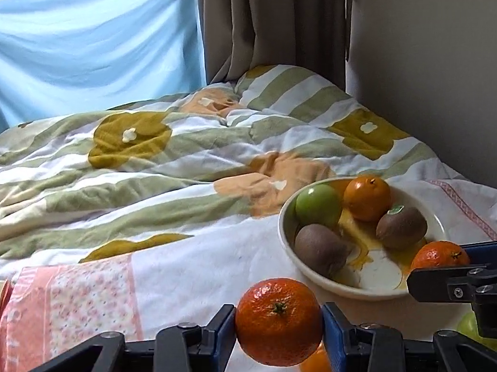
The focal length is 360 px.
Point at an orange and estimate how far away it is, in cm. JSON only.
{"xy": [278, 317], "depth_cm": 12.9}
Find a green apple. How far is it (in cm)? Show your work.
Location: (318, 205)
Opposite edges: (295, 202), (342, 207)
Size in pixels = √((342 − 295)² + (207 − 202)²) = 47 px
Real size ≈ 5.5 cm
Depth = focal length × real size / size in pixels = 360 × 5.5 / 47 = 42.1 cm
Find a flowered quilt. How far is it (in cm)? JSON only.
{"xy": [83, 186], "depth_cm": 78.3}
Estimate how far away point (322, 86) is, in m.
1.117
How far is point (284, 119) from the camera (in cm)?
95.4
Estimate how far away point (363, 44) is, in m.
1.281
